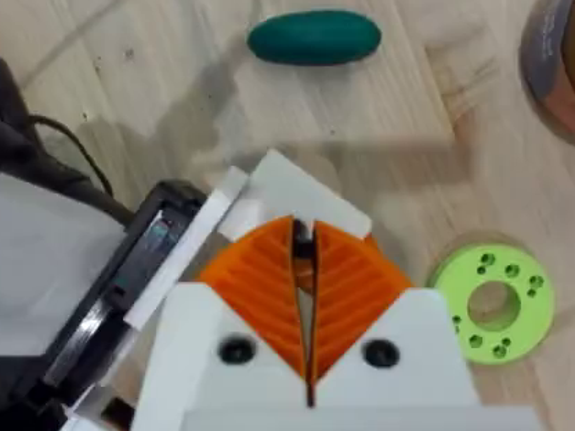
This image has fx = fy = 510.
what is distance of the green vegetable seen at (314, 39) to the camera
It's 335 mm away.

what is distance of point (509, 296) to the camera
It's 372 mm away.

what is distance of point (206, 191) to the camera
It's 377 mm away.

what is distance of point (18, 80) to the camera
It's 373 mm away.

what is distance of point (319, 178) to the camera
It's 372 mm away.

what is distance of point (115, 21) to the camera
It's 366 mm away.

